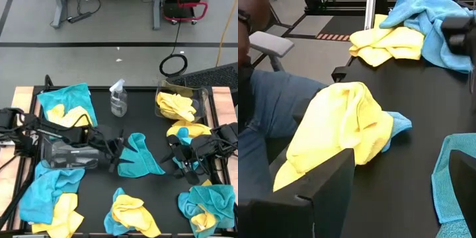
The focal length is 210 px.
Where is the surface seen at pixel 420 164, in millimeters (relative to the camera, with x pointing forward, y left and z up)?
(342, -105, -74)

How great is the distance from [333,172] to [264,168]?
75.3 cm

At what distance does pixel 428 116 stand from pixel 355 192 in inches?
7.56

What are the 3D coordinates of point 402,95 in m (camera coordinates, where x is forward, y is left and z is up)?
(0.441, -0.095, 0.049)

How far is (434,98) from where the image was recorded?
41.6 centimetres

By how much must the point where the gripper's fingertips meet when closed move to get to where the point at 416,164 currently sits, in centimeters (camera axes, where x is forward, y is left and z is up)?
(23.6, -7.5, -5.7)

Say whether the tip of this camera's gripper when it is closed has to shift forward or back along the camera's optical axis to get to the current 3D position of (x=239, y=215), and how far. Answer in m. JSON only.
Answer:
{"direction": "back", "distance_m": 0.070}

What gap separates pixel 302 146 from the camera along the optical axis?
0.323 m

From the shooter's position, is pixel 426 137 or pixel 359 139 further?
pixel 426 137

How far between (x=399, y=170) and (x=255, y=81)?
2.031 feet

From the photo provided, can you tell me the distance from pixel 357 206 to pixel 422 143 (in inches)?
5.83

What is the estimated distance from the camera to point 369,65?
52.5 cm

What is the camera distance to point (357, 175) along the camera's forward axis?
0.358 m

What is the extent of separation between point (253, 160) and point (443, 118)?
0.606 meters

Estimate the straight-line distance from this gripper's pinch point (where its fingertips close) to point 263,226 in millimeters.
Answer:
79

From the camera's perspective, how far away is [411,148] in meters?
0.363

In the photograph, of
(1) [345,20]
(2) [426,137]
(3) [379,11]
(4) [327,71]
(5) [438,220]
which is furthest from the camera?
(1) [345,20]

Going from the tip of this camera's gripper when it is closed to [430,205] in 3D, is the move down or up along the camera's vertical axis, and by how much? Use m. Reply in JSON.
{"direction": "down", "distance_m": 0.107}

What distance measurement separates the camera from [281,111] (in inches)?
30.08

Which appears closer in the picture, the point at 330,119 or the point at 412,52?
the point at 330,119

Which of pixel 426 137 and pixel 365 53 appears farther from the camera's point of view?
pixel 365 53

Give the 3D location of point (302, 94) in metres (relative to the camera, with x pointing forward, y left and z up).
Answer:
(0.770, 0.186, 0.084)

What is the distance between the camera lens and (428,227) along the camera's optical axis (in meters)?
0.284

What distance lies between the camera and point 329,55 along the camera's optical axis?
2048 millimetres

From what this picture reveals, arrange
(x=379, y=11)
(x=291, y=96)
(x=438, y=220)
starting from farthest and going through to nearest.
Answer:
(x=291, y=96) → (x=379, y=11) → (x=438, y=220)

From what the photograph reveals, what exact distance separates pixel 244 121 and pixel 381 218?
0.583 metres

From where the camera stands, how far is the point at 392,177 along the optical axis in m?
0.341
